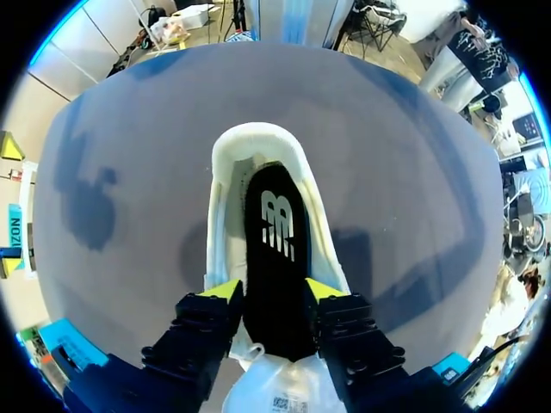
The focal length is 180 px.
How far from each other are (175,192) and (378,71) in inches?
14.83

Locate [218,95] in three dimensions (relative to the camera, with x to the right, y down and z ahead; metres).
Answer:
(-0.075, -0.154, 0.199)

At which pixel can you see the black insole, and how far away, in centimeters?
(275,249), 13.7 centimeters

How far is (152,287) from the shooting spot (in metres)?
0.182

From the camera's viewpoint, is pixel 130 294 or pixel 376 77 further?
pixel 376 77

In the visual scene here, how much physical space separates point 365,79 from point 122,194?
0.405m

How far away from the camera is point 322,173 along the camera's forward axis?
0.646ft

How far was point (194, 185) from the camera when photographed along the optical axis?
19.2 cm

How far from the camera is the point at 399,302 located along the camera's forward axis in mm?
191

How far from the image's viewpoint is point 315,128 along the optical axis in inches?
7.88

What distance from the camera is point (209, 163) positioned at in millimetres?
194

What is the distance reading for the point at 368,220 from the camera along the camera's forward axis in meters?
0.196

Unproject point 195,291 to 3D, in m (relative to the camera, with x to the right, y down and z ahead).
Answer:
(-0.093, 0.095, 0.185)

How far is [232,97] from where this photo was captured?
0.200 m

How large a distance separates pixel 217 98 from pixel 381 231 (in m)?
0.271

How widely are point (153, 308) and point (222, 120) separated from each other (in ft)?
0.864
